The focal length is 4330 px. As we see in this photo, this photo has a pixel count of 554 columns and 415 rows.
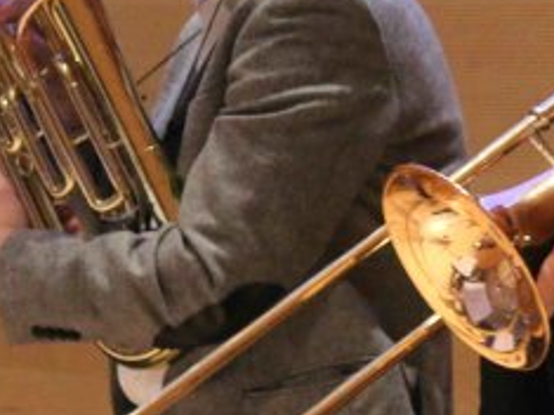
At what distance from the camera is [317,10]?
16.0 feet

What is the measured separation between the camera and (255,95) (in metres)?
4.86

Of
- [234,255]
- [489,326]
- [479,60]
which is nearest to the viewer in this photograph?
[489,326]

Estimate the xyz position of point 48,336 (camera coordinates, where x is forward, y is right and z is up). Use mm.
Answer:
(5107, -268, -151)

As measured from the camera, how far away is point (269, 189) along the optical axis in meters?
4.81

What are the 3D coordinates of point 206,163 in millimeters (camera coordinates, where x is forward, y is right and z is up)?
(4881, -80, 49)

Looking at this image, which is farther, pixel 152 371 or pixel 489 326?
pixel 152 371

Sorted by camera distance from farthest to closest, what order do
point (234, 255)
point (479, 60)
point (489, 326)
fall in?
point (479, 60)
point (234, 255)
point (489, 326)

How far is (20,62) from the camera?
5209 millimetres

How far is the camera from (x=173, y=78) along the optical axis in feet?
17.8

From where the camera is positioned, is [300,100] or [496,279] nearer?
[496,279]

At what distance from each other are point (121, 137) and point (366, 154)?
1.17 ft

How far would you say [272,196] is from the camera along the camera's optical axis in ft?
15.8

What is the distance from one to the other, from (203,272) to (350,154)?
219 millimetres

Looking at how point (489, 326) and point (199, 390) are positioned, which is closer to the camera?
point (489, 326)

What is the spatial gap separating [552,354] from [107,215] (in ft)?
2.82

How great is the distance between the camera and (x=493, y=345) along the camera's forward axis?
3.97 m

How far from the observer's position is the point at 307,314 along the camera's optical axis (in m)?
4.96

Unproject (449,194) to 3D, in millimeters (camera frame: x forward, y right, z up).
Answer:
(3974, 158, 12)

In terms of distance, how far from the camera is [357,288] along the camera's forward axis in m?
5.02

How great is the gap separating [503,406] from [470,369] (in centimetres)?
333

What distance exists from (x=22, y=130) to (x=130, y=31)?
132 inches

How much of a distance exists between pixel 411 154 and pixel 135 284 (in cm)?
41
